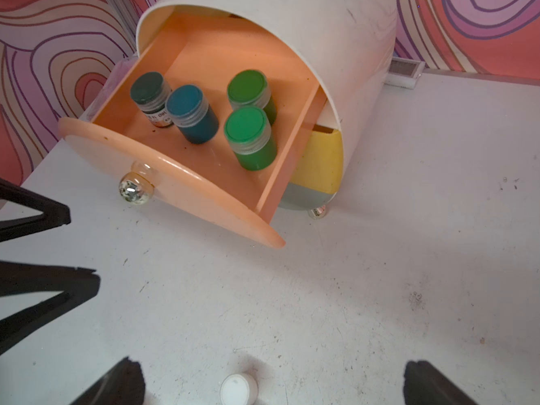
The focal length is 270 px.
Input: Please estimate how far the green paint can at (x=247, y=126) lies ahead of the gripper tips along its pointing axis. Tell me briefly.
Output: Close to 14.9 centimetres.
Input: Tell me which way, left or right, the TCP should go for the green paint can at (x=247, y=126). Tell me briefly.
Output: left
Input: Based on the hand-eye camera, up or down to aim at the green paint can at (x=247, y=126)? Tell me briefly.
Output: Up, in the image.
